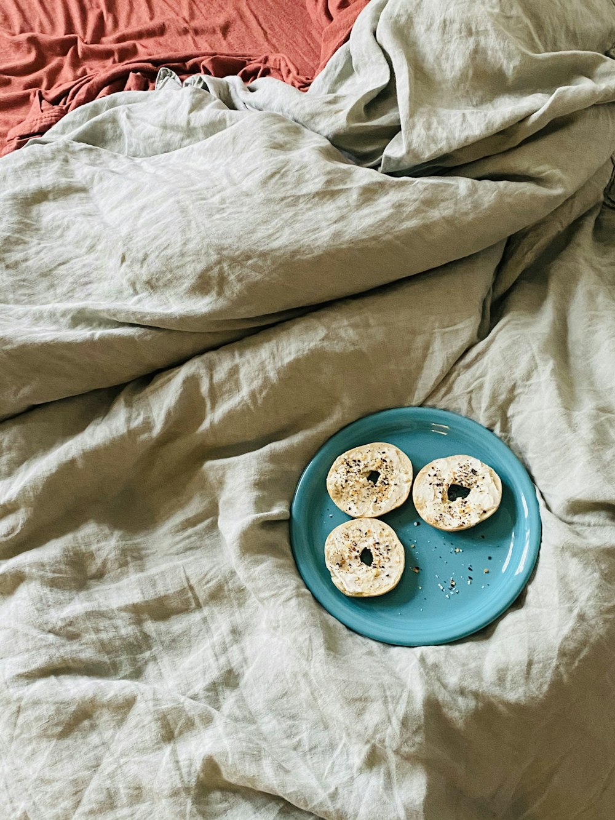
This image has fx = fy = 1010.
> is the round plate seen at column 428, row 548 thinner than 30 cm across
Yes
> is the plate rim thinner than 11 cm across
No
